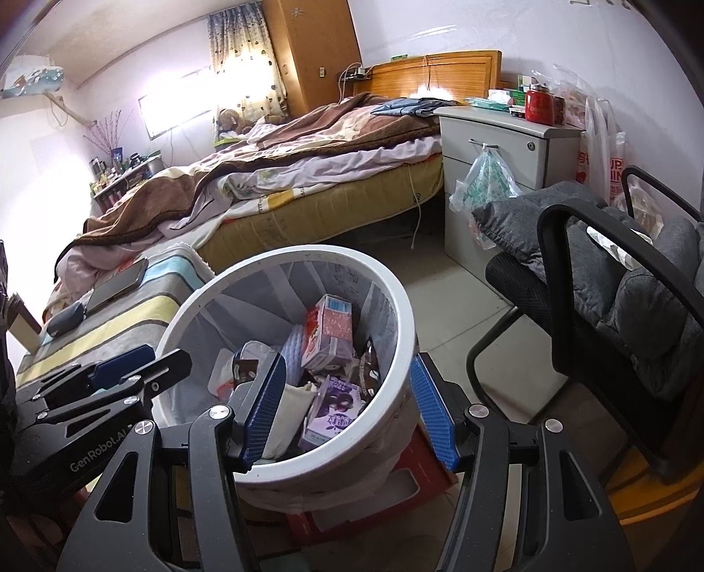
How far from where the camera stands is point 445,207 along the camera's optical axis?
2.920 ft

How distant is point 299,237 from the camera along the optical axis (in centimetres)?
80.7

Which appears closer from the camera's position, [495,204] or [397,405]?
[397,405]

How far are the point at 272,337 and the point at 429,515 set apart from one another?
1.322ft

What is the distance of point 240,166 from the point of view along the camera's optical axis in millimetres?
778

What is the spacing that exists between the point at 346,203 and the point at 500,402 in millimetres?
720

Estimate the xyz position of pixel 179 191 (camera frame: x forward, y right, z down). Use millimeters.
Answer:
(808, -602, -368)

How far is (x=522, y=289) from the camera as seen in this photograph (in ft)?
1.114

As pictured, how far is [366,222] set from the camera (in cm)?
85.2

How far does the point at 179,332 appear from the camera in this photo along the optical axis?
0.795ft

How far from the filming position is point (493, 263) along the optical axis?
39.4 centimetres

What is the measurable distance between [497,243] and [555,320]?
0.585ft

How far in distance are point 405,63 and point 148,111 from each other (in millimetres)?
2456

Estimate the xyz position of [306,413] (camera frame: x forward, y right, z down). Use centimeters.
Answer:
(22.3, -3.4, 10.7)

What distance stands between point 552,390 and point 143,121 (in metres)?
3.508

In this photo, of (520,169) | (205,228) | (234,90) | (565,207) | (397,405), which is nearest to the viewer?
(397,405)

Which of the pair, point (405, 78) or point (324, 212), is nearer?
point (324, 212)

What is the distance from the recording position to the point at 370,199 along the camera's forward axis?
32.04 inches

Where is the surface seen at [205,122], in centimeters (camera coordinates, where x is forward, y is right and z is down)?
(207.9, -139.5, -170.0)

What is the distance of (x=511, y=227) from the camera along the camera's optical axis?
1.162 feet

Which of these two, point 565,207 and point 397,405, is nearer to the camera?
point 397,405

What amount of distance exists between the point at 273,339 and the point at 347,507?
26.3 centimetres

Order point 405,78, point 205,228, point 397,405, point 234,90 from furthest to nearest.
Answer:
point 234,90 > point 405,78 > point 205,228 > point 397,405
